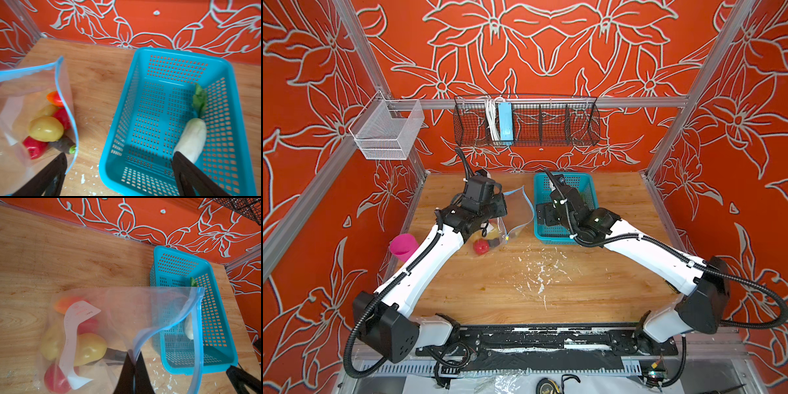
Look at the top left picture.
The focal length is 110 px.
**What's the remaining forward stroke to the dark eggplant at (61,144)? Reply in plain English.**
131 millimeters more.

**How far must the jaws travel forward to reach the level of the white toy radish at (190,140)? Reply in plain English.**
That'd be 129 millimeters.

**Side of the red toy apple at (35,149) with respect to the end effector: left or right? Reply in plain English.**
Left, I think.

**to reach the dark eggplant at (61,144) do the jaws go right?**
no

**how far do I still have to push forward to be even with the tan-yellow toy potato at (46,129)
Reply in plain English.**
That'd be 138 millimeters.

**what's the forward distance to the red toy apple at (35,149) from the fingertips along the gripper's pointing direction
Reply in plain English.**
144 millimeters from the fingertips.

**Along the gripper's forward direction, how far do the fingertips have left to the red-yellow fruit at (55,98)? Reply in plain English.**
Roughly 249 millimeters.

